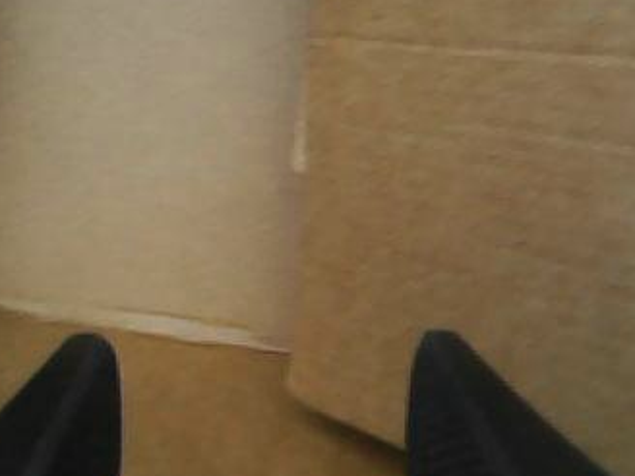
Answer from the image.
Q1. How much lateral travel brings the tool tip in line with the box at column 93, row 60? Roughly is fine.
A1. From here, 51 mm left.

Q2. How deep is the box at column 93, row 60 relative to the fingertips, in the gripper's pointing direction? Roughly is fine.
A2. About 197 mm, forward only.

